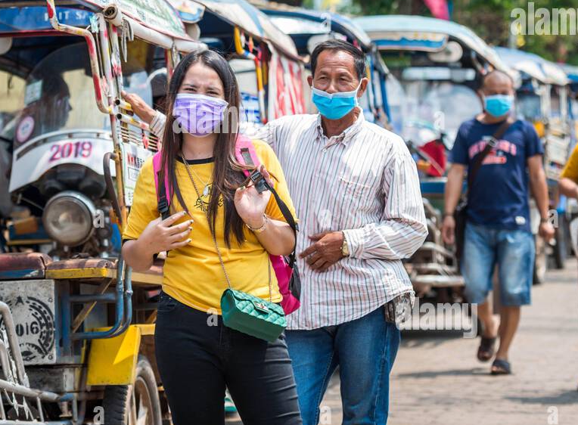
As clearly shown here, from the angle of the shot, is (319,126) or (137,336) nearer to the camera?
(319,126)

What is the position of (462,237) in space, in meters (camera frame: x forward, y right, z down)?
(10.52, 1.40, 0.20)

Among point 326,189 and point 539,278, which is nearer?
point 326,189

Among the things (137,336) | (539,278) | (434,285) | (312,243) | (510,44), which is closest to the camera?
(312,243)

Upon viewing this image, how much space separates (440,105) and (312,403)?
1024cm

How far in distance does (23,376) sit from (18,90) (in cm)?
275

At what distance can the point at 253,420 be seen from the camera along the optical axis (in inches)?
161

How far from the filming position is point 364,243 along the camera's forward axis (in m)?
4.72

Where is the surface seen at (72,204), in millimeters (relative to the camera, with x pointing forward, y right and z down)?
(6397, -1081, -38)

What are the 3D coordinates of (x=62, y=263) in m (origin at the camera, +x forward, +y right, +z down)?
(5.79, -1.02, 0.23)

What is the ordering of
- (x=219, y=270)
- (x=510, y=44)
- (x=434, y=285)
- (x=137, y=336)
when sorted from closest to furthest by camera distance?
(x=219, y=270) → (x=137, y=336) → (x=434, y=285) → (x=510, y=44)

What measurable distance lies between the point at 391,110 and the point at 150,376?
252 inches

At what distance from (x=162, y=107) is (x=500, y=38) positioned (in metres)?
24.6

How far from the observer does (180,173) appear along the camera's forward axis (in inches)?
162

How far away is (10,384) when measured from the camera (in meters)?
5.04

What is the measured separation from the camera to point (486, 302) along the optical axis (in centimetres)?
961

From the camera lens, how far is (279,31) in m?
8.93

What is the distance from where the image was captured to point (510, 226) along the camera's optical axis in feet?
30.2

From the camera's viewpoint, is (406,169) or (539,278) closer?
(406,169)

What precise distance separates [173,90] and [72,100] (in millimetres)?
2842

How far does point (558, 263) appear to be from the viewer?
17.8 m

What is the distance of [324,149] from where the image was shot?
4901mm

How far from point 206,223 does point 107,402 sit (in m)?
2.05
